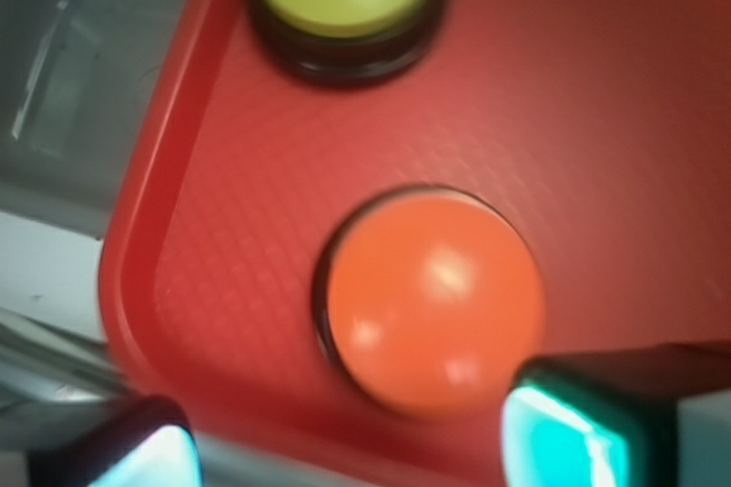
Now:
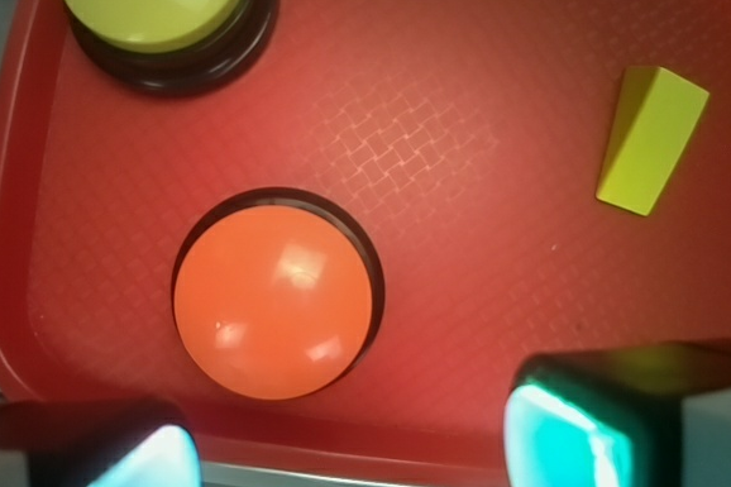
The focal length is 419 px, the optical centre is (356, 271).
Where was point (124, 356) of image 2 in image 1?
[246, 344]
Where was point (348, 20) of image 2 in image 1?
[514, 35]
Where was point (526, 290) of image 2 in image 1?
[678, 326]
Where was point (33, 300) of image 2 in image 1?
[161, 273]
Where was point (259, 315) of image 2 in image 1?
[420, 309]
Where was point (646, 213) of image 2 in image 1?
out of view
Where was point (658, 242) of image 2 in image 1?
out of view
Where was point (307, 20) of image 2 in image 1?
[474, 31]
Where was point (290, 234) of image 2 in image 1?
[462, 227]
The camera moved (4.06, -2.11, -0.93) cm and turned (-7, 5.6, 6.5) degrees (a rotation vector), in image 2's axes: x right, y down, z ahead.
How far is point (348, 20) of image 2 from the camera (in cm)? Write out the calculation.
Match in image 1: (514, 35)
Lens distortion: too large to triangulate
Depth ≈ 17.0 cm
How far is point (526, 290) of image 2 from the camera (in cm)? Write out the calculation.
Match in image 1: (678, 326)
Lens distortion: too large to triangulate
Depth ≈ 18.6 cm
